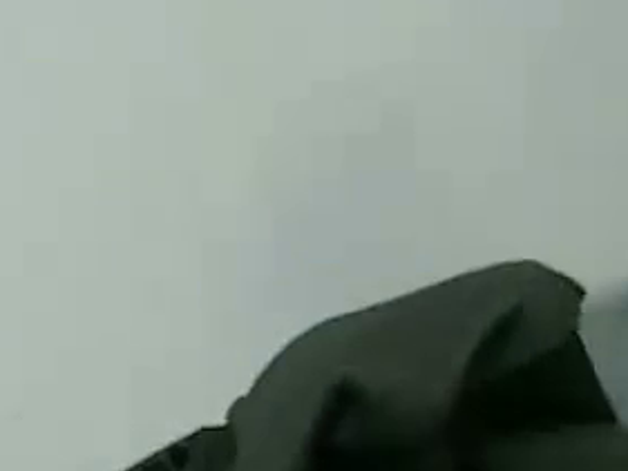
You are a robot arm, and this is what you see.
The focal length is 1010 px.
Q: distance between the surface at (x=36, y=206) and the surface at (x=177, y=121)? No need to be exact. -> about 7 cm
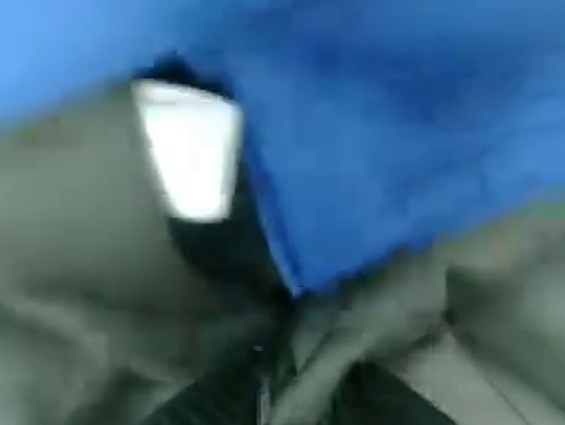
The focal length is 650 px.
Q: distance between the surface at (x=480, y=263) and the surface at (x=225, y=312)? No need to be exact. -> about 5 cm
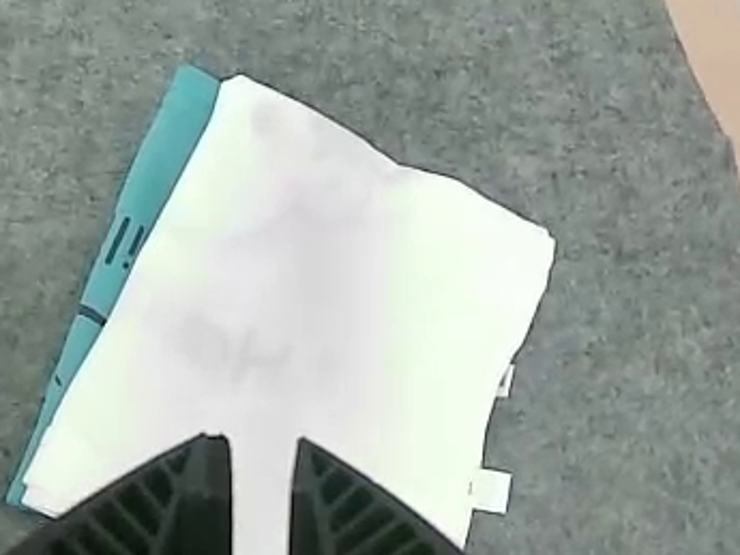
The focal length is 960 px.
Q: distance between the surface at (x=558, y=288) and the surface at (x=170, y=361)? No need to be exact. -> about 18 cm
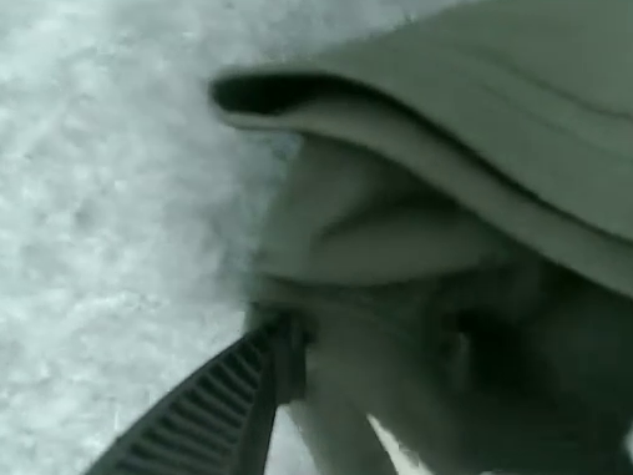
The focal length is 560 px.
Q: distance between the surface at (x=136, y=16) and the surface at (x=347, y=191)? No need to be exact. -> about 6 cm
